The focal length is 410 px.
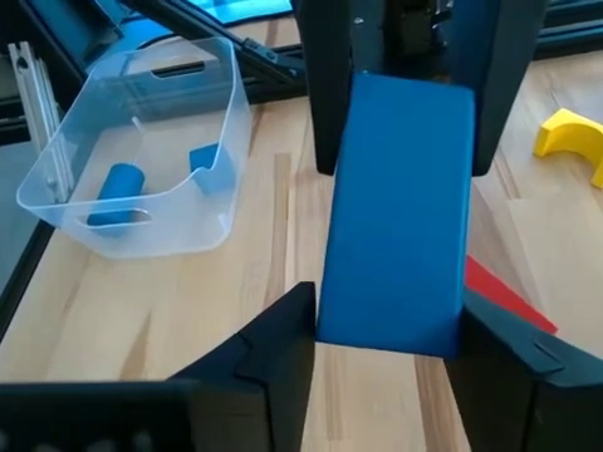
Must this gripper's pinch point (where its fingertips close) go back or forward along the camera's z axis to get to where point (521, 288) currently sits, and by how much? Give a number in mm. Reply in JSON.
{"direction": "forward", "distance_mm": 153}

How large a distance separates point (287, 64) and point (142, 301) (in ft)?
0.882

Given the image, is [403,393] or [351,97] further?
[403,393]

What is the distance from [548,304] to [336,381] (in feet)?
0.481

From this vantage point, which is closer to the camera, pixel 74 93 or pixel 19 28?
pixel 19 28

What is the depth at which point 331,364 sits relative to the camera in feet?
0.865

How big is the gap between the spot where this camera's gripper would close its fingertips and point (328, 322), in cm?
2.7

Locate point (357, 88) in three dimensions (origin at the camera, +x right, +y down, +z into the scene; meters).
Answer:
(0.014, -0.033, 0.096)

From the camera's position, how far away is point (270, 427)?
0.207 feet

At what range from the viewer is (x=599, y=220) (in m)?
0.275

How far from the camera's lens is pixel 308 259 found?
31.6 cm

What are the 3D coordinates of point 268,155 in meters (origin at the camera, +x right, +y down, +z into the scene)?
(-0.031, -0.068, 0.397)

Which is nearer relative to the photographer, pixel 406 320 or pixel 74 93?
pixel 406 320

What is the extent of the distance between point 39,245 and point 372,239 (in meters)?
0.398

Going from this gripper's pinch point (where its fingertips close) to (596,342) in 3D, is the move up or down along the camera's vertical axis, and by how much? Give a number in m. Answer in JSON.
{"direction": "down", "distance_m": 0.052}

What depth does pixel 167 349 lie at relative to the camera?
29.9 centimetres

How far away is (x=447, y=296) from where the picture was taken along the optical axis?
8.3 cm

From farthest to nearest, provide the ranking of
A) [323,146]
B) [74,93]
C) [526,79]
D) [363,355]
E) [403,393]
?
[74,93], [526,79], [363,355], [403,393], [323,146]

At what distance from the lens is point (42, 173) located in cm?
33.6

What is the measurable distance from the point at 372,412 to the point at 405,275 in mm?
186

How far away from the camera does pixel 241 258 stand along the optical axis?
33.1 centimetres

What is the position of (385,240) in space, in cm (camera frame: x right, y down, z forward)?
(1.8, 0.3, 8.7)

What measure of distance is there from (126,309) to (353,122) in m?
0.290

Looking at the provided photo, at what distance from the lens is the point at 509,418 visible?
0.210ft

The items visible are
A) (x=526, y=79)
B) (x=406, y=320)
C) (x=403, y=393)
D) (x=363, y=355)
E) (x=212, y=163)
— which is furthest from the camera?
(x=526, y=79)

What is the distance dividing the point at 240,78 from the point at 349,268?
1.151ft

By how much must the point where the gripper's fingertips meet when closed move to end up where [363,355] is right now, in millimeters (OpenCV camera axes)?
(20, 66, 154)
